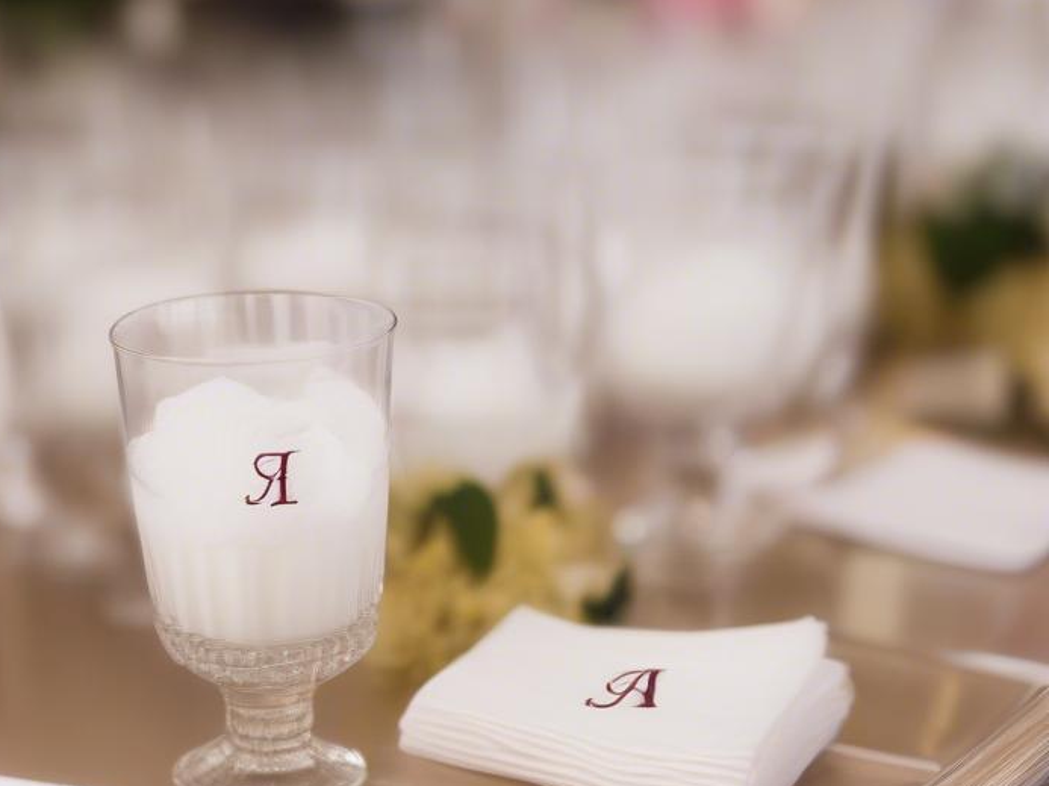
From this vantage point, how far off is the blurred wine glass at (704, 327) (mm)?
1017
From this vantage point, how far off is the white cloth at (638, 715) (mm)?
797
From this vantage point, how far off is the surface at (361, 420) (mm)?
776
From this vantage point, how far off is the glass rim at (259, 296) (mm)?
820
